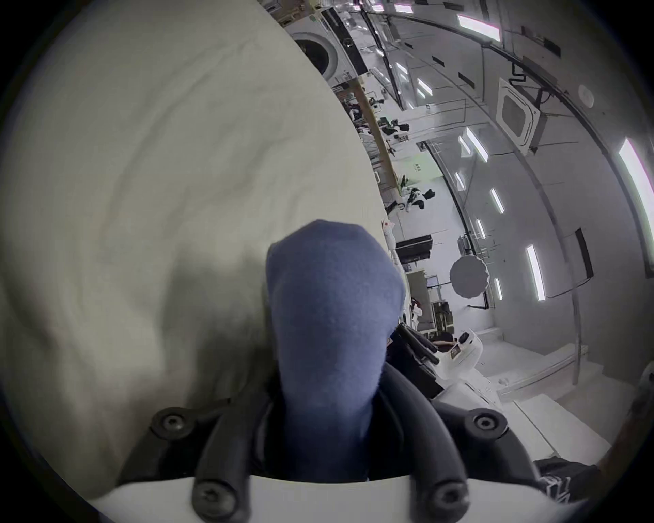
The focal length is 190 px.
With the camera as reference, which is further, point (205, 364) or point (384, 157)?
point (384, 157)

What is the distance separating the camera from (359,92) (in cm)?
109.8

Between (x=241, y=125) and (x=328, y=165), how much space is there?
0.680 ft

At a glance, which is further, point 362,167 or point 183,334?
point 362,167

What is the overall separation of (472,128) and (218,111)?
8.586 meters

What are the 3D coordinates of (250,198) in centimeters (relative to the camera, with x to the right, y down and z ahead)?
(-5.7, -4.7, 13.2)

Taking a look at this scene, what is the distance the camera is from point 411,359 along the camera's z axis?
0.174 metres

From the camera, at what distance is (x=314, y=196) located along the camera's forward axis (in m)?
0.235

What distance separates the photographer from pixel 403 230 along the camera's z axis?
474.1 cm

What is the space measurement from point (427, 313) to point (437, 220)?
8.529ft

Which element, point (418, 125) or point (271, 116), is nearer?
point (271, 116)

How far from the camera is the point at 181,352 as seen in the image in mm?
66

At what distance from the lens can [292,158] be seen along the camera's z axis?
20.0 cm

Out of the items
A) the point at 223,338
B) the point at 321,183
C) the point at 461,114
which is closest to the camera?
the point at 223,338

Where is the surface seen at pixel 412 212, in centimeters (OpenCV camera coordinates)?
(217.6, -125.9, 454.8)

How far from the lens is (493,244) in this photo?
6.714 metres

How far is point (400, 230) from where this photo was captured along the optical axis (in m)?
4.773

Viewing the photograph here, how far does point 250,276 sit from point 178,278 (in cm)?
4.9

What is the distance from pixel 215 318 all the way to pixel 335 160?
0.371m

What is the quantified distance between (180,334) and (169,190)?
7.2 cm

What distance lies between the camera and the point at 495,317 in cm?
669.1

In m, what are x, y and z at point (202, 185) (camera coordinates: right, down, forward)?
(-0.074, -0.045, 0.093)

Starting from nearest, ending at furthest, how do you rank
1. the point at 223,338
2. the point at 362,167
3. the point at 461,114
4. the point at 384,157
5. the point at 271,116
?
the point at 223,338 → the point at 271,116 → the point at 362,167 → the point at 384,157 → the point at 461,114
